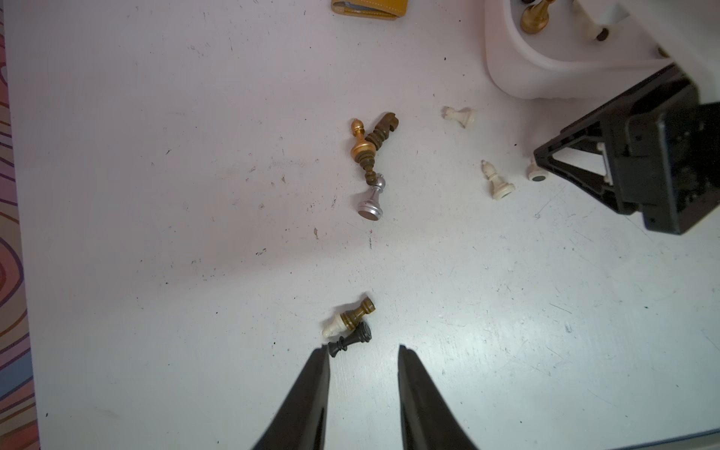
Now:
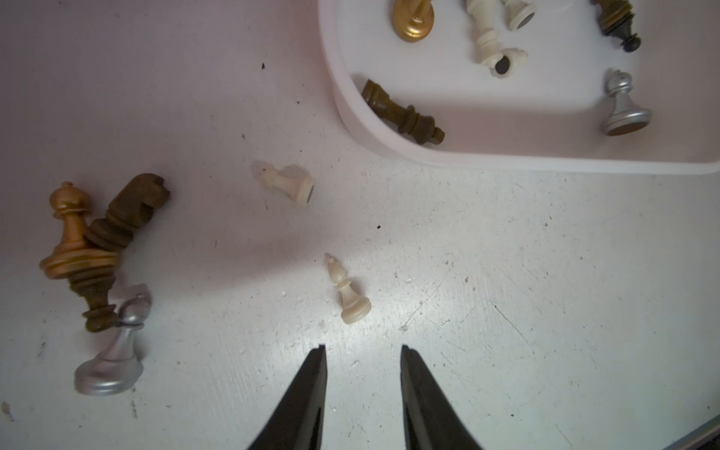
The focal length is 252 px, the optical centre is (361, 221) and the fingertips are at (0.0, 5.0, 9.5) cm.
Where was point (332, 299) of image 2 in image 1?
[485, 190]
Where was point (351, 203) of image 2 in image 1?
[497, 129]
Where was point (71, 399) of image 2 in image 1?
[343, 230]
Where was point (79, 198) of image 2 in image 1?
[361, 124]
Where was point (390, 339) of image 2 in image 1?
[526, 222]
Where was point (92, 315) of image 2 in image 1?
[368, 174]
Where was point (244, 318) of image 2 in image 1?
[430, 197]
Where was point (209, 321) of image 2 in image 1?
[411, 197]
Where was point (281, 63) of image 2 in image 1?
[454, 56]
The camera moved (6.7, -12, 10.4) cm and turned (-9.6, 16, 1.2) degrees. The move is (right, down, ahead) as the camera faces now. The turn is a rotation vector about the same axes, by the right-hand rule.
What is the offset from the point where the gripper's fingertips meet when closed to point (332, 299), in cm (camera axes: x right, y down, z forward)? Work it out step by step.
Match in image 1: (485, 190)
Lens distortion: small
Corrected for the turn = (485, 190) rotated by (9.6, -16, -1.2) degrees = (408, 149)
Parallax in y = 149 - 299 = -150 px
Pixels from centre = 149 - 221 = -72 px
Depth = (focal length * move down - pixels from centre * move ahead) / parallax = (252 * (-12) - (-72) * 10.4) / (-150) = (-3024 - (-748.8)) / (-150) = -2275.2 / (-150) = 15.2 cm
Right of the camera ≈ -1.7 cm
Down from the camera ≈ 4.4 cm
Offset = (right, down, depth) - fingertips = (-1.7, 4.4, 15.2) - (0.0, 5.0, 9.5) = (-1.7, -0.6, 5.7) cm
Would the fingertips close on that exact spot? no
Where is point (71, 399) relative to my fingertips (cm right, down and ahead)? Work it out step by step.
Match in image 1: (343, 230)
Lens distortion: small
Corrected for the turn = (343, 230) rotated by (9.6, -16, -1.2) degrees = (268, 188)
Parallax in y = 188 - 399 = -211 px
Pixels from centre = 188 - 221 = -33 px
Depth = (focal length * move down - pixels from centre * move ahead) / parallax = (252 * (-12) - (-33) * 10.4) / (-211) = (-3024 - (-343.2)) / (-211) = -2680.8 / (-211) = 12.7 cm
Right of the camera ≈ -14.7 cm
Down from the camera ≈ 8.4 cm
Offset = (right, down, depth) - fingertips = (-14.7, 8.4, 12.7) - (0.0, 5.0, 9.5) = (-14.7, 3.4, 3.2) cm
Would the fingertips close on that exact spot? no
